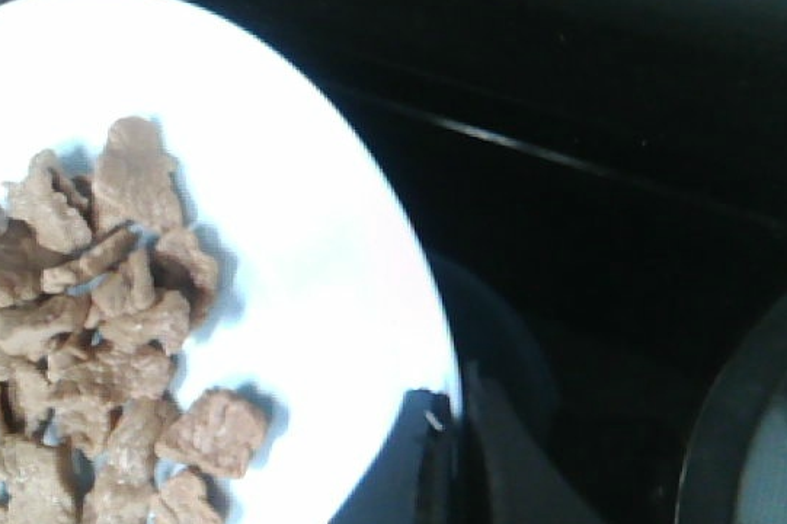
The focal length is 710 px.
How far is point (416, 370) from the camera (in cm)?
11.9
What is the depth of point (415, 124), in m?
0.224
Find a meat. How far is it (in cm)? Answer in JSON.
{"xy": [218, 435], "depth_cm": 13.7}
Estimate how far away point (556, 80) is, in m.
0.220
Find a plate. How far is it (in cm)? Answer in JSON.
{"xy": [325, 326], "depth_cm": 13.3}
